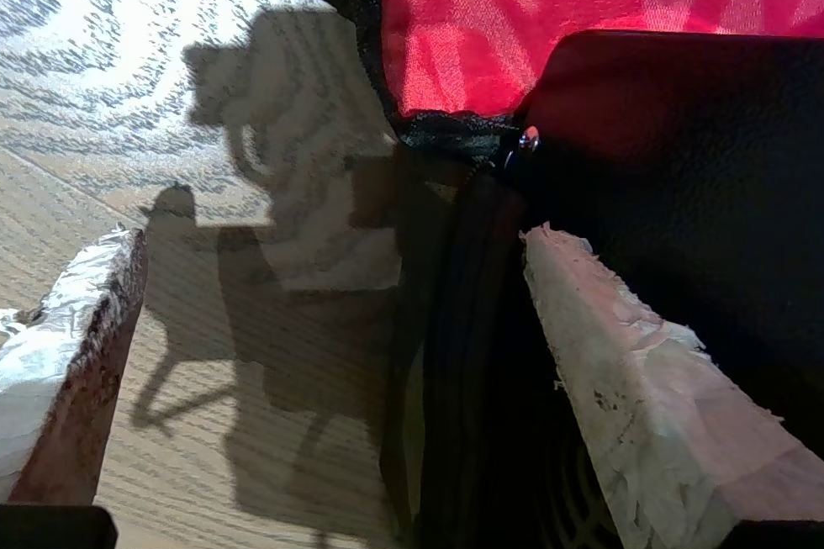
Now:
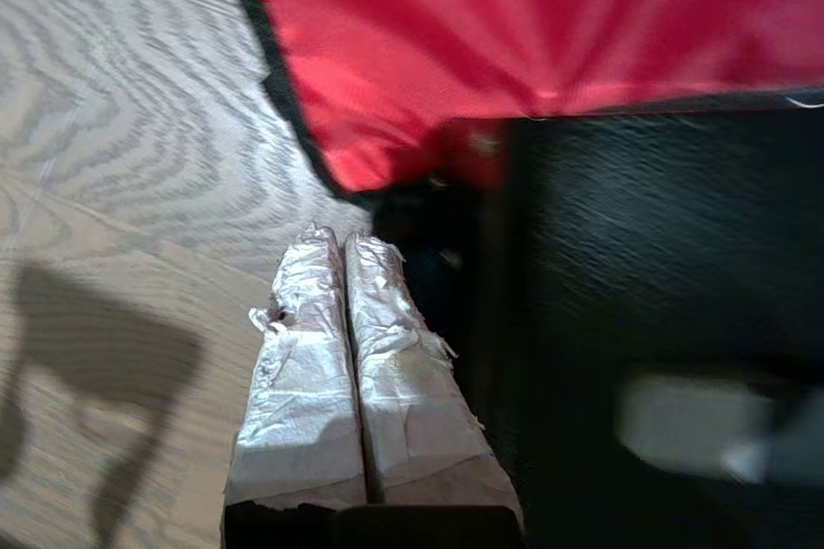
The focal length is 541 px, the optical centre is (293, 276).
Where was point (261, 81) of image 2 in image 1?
out of view
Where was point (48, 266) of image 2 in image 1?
out of view
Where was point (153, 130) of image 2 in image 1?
out of view
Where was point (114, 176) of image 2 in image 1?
out of view
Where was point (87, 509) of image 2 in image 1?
out of view
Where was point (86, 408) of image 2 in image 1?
out of view
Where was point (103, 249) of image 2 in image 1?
out of view
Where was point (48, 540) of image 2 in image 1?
out of view
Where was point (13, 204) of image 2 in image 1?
out of view
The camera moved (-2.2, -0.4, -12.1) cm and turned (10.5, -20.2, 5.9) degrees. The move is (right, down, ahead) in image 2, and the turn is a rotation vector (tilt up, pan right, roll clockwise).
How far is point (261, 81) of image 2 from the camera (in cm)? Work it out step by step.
Same point in image 1: out of view, so can't triangulate
Estimated depth ≈ 30.1 cm
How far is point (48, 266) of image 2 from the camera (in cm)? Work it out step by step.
Same point in image 1: out of view, so can't triangulate
Estimated depth ≈ 36.1 cm
